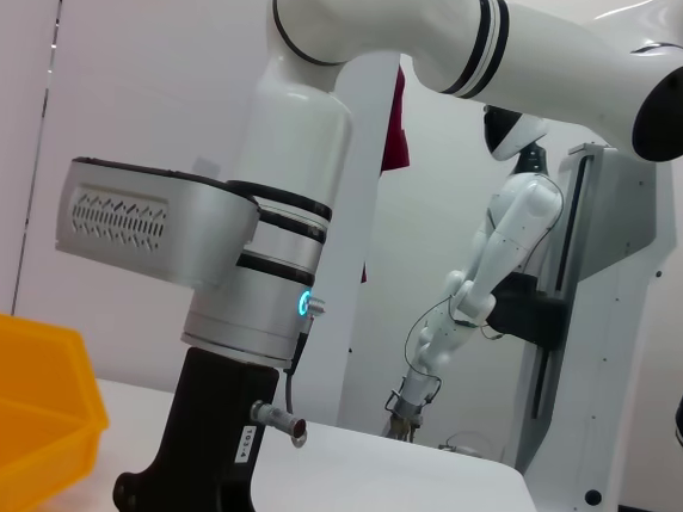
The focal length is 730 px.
Input: Tell me the distance from the viewpoint to the point at column 639, row 349. I need it in centimeters. Reply in plain English.
Output: It's 197 centimeters away.
Input: How far back from the lens is the point at column 356, row 63? I need it in centimeters. Reply in plain English.
Output: About 85 centimeters.
Input: Does the point at column 568, row 164 lie beyond 400 centimeters of the camera?
Output: no
Input: depth from camera for the point at column 657, row 359
I need it in centimeters. Reply in plain English.
Output: Close to 258 centimeters.
Input: Calculate the distance from the point at column 109, row 53 to the point at column 639, row 349. I need it in centimeters. Reply in plain English.
Output: Straight line: 162 centimeters.
Input: From where this photo was taken, how far away is the point at column 109, row 53? I need it in centimeters. Reply in plain English.
Output: About 86 centimeters.
Input: How far away does the point at column 37, row 94 sit from the point where this was shot? I need it in centimeters. Reply in plain English.
Output: The camera is 85 centimeters from the point at column 37, row 94.
